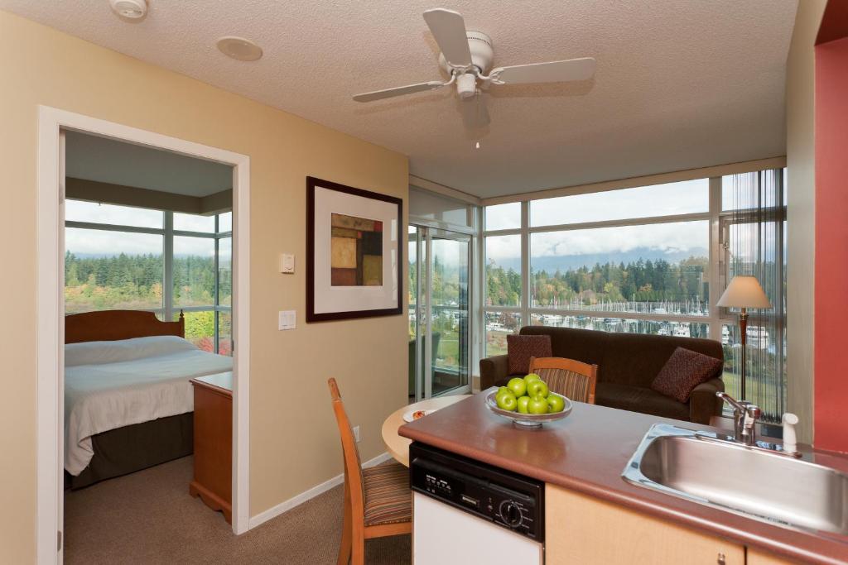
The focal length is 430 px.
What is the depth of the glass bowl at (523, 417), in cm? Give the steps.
Endpoints: (484, 404), (572, 408)
True size ~ 31.3 cm
Apparent size = sqrt((572 - 484)**2 + (408 - 404)**2) = 88 px
Distance = focal length * true size / apparent size = 430 * 31.3 / 88 = 152.9 cm
